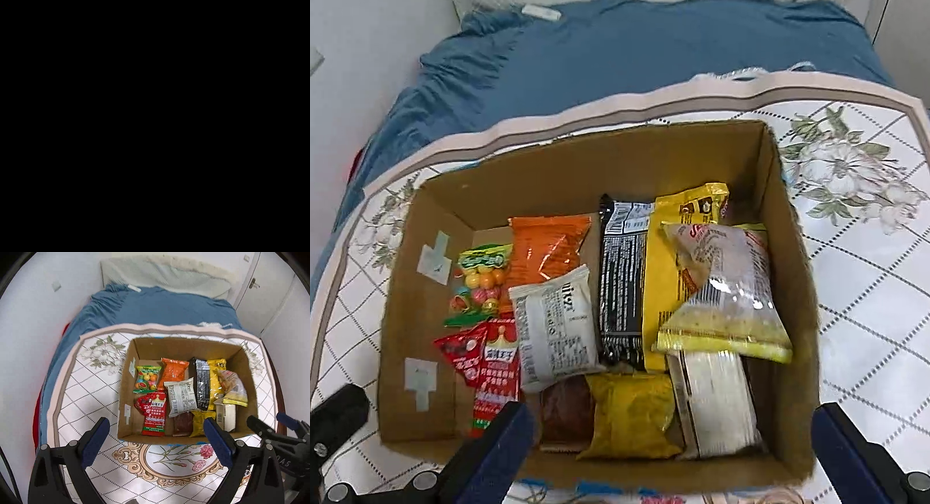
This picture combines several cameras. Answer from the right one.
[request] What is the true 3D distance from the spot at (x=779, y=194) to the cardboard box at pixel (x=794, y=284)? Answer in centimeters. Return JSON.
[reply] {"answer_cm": 6.4}
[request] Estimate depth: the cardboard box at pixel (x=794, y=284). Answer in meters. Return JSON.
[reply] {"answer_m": 0.205}
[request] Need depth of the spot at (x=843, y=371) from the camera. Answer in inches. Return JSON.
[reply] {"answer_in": 9.1}
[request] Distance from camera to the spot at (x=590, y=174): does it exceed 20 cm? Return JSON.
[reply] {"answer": true}
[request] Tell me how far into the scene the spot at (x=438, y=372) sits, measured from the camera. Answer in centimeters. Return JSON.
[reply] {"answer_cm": 31.0}
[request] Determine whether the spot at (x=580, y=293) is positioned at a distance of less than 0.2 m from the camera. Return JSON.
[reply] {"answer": false}
